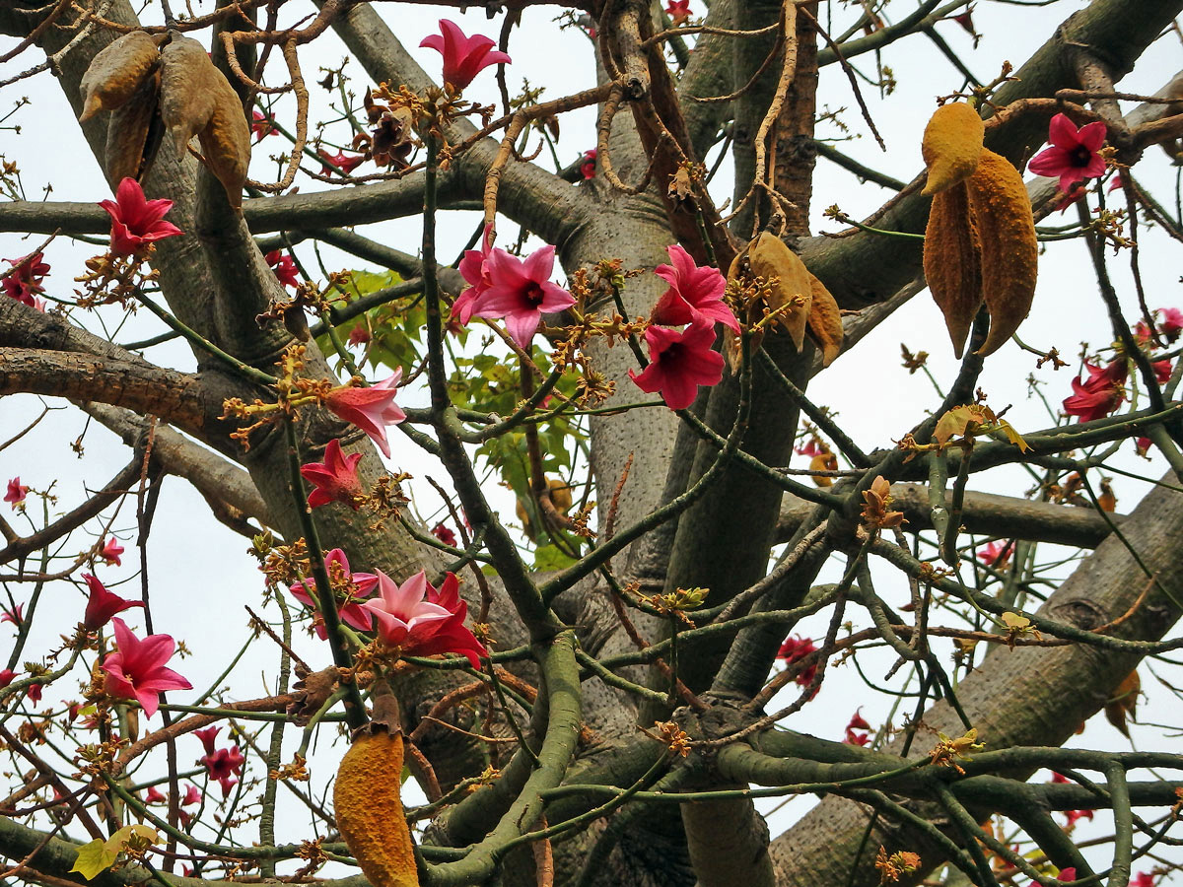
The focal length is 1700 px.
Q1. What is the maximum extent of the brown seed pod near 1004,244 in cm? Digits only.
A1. 11.4

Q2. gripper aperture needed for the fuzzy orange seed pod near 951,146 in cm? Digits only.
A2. 3.4

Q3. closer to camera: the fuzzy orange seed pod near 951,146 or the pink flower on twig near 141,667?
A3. fuzzy orange seed pod

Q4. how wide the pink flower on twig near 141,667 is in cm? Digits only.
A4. 6.0

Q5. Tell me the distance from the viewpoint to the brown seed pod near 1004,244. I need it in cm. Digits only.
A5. 99.6

